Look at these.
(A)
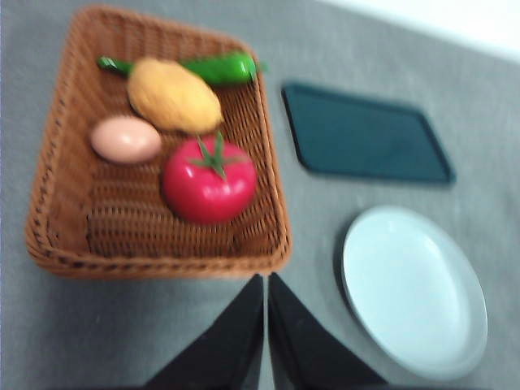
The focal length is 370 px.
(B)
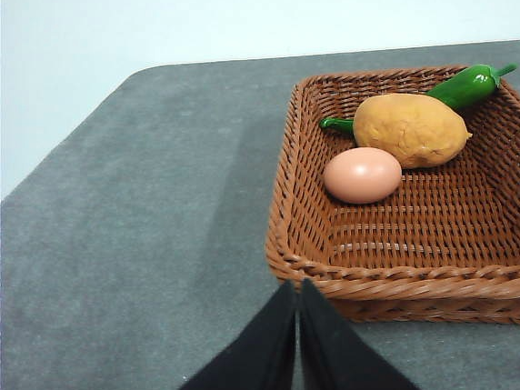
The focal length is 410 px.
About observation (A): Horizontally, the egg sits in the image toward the left.
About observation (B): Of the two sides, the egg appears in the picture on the right.
